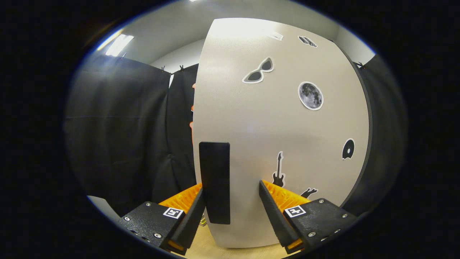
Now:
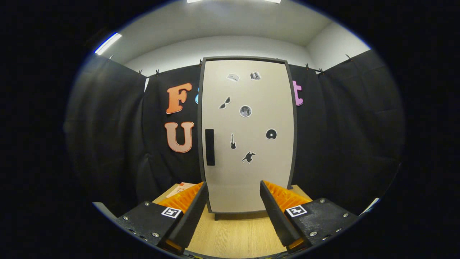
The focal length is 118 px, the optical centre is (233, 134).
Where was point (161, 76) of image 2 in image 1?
[186, 71]
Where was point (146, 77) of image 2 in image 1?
[170, 74]
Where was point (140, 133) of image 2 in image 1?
[163, 132]
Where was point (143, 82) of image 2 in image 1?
[167, 79]
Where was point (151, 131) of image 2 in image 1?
[175, 130]
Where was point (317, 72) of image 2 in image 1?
[358, 65]
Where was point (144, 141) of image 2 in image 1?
[167, 141]
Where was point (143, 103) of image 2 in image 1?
[168, 100]
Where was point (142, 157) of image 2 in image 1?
[164, 158]
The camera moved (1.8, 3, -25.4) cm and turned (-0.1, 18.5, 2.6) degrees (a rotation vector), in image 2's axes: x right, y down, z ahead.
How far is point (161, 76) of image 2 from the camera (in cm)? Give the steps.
Same point in image 1: (186, 71)
Lens distortion: too large to triangulate
Depth ~ 112.0 cm
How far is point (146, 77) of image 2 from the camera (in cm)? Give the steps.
Same point in image 1: (170, 74)
Lens distortion: too large to triangulate
Depth ~ 112.1 cm
